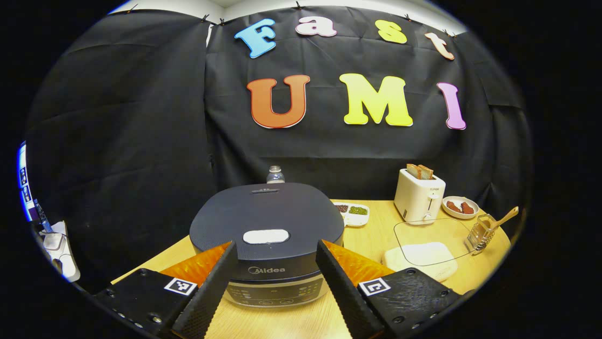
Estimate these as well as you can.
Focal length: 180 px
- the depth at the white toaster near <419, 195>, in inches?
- 15.9 inches.
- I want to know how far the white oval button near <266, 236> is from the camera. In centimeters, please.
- 18.3 centimeters.
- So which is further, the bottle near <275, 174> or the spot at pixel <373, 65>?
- The spot at pixel <373, 65>.
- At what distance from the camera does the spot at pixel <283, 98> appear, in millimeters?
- 763 millimeters.
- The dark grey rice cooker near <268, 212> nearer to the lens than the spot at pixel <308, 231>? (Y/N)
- N.
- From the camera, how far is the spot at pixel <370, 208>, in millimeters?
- 618 millimeters.
